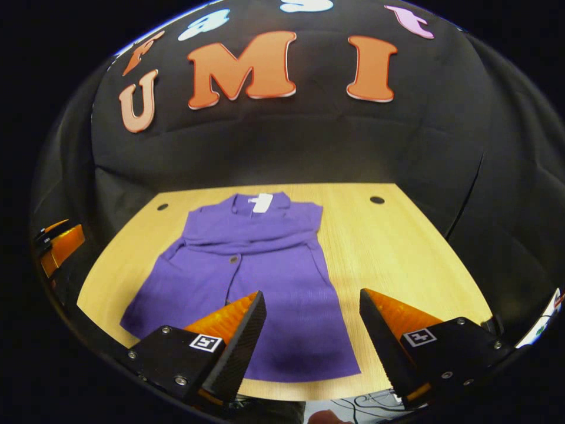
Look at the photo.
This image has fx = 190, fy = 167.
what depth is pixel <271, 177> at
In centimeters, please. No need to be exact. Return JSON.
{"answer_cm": 72}
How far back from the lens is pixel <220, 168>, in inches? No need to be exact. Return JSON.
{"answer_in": 27}
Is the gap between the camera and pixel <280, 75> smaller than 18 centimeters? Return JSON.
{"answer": false}
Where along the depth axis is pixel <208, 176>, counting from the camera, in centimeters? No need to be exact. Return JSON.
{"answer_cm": 72}
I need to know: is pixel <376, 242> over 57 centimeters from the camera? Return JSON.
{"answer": false}
